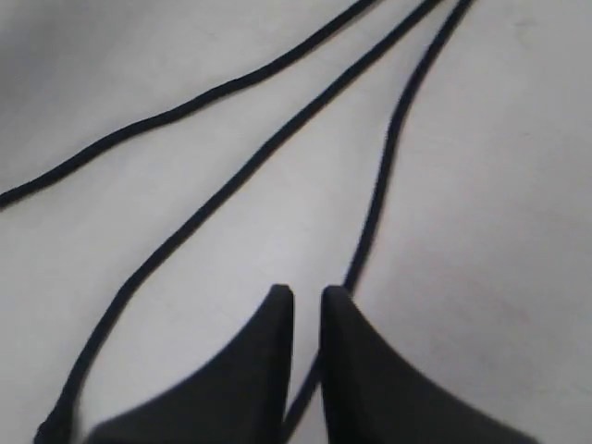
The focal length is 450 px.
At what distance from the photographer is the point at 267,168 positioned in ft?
0.855

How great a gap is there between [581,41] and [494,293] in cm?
15.6

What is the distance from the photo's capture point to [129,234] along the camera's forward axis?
257 mm

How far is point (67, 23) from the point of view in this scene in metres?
0.298

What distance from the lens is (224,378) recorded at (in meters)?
0.072

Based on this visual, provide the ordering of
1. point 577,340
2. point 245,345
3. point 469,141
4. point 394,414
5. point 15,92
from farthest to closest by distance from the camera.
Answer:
point 15,92 → point 469,141 → point 577,340 → point 245,345 → point 394,414

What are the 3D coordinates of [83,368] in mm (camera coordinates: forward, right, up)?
(240, -110, -86)

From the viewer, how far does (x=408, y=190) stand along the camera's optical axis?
25.1 cm

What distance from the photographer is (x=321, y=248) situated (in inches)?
9.71

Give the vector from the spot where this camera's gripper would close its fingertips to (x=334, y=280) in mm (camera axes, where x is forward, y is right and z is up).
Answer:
(122, 19, -8)

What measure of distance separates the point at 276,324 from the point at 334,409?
2.5cm

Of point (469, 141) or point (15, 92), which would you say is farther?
point (15, 92)

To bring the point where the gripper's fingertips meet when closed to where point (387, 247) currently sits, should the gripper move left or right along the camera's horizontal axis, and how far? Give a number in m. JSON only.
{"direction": "right", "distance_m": 0.048}

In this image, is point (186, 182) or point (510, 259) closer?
point (510, 259)

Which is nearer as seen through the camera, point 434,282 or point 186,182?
point 434,282

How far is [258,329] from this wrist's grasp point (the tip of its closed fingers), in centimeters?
3.2

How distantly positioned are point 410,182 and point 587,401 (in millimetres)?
134

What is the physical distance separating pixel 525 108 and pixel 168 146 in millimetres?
205

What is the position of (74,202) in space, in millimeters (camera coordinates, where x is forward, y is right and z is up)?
(265, -127, 1)

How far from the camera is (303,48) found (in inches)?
10.90

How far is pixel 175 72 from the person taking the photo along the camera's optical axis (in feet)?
0.924

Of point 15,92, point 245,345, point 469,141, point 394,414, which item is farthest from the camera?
point 15,92

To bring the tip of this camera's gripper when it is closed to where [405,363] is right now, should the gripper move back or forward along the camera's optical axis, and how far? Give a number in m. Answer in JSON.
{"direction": "back", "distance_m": 0.039}

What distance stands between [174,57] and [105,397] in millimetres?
197

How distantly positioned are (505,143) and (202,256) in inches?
7.01

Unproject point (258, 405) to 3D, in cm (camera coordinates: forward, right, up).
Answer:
(6.4, -0.5, -2.8)

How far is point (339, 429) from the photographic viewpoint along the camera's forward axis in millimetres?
94
